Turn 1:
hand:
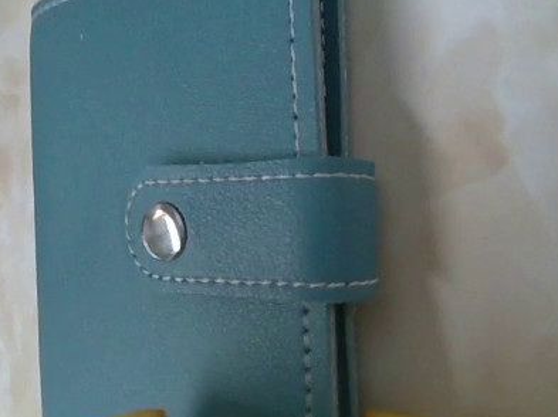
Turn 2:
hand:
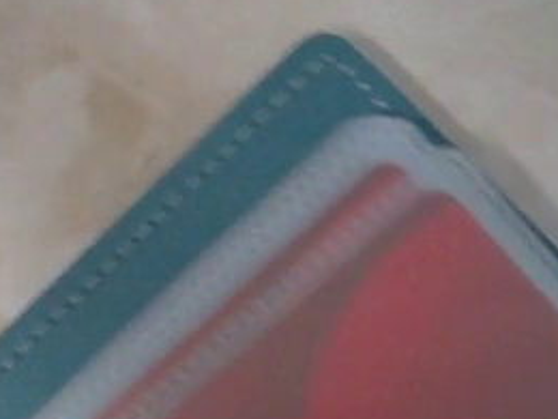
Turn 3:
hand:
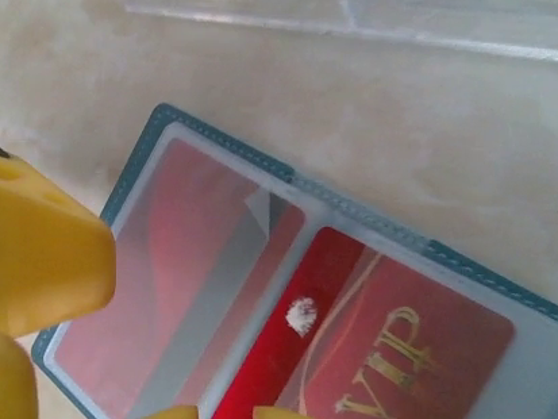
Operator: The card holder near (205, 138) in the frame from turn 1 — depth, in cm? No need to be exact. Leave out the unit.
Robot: 10
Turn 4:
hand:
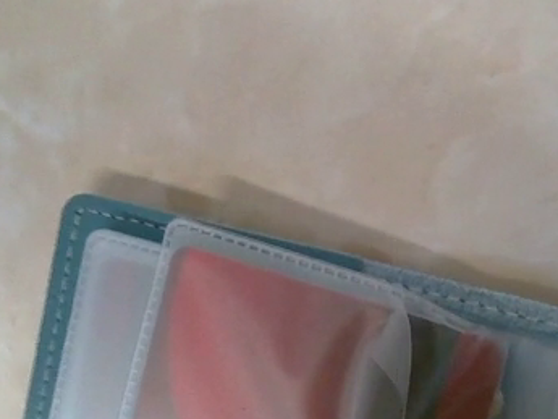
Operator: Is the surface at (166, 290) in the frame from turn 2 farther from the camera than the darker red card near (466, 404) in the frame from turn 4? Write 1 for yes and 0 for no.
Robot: 1
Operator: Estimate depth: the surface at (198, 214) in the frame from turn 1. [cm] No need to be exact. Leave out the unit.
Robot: 9
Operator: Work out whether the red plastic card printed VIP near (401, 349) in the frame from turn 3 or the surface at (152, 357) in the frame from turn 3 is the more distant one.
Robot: surface at (152, 357) in the frame from turn 3
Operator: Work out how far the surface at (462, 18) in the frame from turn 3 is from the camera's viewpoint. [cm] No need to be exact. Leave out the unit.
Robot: 15
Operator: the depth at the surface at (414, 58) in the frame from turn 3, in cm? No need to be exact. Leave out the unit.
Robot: 15
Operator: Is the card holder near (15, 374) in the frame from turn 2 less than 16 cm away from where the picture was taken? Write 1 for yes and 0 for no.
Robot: 1
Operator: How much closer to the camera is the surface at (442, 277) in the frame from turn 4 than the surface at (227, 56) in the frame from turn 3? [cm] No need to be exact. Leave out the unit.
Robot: 9
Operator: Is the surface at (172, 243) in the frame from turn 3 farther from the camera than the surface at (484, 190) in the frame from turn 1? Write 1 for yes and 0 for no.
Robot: 1
